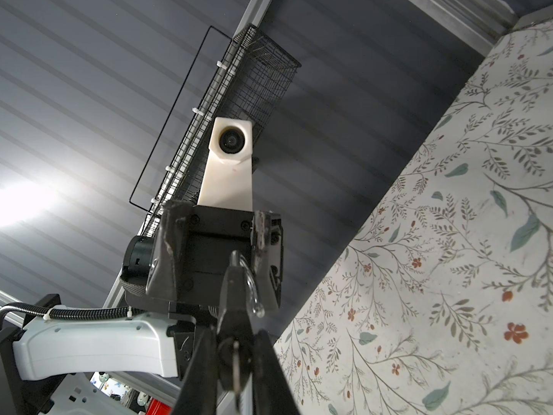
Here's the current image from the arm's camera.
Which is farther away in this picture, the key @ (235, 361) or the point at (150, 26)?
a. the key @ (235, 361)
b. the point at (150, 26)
b.
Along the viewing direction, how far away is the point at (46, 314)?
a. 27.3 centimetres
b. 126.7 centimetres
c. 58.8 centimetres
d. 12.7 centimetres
a.
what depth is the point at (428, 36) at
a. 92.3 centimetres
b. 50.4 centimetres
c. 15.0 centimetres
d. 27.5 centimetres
b.
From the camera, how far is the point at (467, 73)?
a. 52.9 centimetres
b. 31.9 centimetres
a.
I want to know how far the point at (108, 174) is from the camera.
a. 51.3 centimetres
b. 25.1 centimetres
a.
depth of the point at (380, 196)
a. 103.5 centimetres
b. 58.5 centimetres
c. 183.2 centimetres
b.
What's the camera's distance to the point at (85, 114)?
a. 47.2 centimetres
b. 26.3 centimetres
a.
